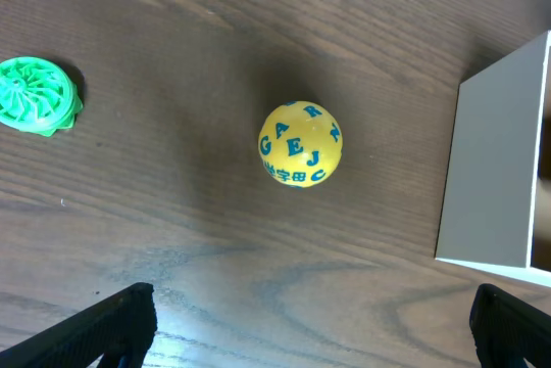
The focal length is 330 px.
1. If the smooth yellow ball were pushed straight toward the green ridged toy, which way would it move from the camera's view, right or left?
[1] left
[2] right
[1] left
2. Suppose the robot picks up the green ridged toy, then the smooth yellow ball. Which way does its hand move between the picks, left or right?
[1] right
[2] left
[1] right
